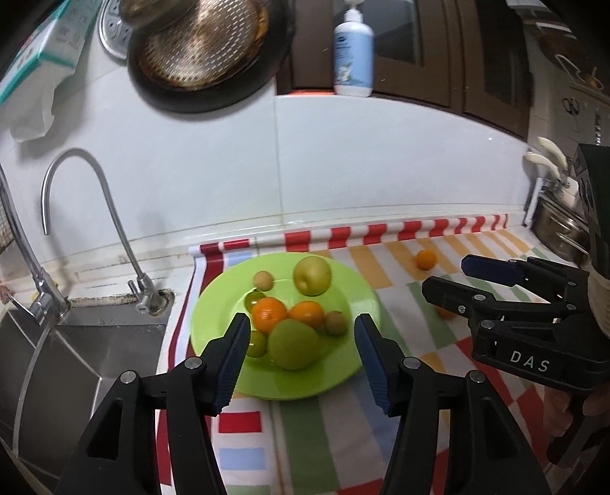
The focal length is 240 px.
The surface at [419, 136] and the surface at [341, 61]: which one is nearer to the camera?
surface at [341, 61]

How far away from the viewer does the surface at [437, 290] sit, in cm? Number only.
13.2

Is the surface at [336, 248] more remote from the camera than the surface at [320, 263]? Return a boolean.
true

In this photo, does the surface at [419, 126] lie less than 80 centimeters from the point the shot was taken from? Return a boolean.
true

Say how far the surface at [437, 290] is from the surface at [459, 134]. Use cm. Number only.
38.2

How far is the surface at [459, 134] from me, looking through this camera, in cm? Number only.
32.4

